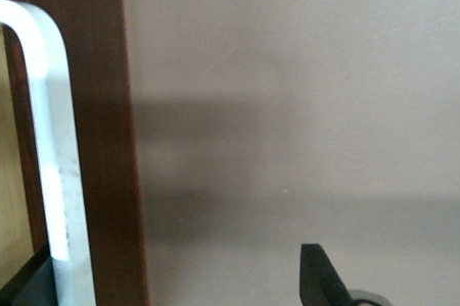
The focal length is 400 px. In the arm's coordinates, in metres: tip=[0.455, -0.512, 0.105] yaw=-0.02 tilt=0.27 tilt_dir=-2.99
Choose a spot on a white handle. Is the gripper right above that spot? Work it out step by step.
White handle: at (36, 30)
Going straight down, the gripper lands at: (237, 184)
Error right in the image ~ -0.032 m
Error up in the image ~ 0.094 m
Image right, in the arm's axes = (cos(yaw), sin(yaw)) = (cos(-0.02), sin(-0.02)) = (1.000, -0.020)
Image up, in the arm's axes = (-sin(yaw), cos(yaw)) = (0.020, 1.000)
Move = error right * image right + error up * image up = -0.032 * (1.000, -0.020) + 0.094 * (0.020, 1.000) = (-0.030, 0.095) m
Goal = tip + move = (0.455, -0.512) + (-0.030, 0.095) = (0.425, -0.417) m
Length of the move = sqrt((-0.030)**2 + 0.095**2) = 0.100 m
Lined up (within 0.02 m)? 0.100 >= 0.02, so no
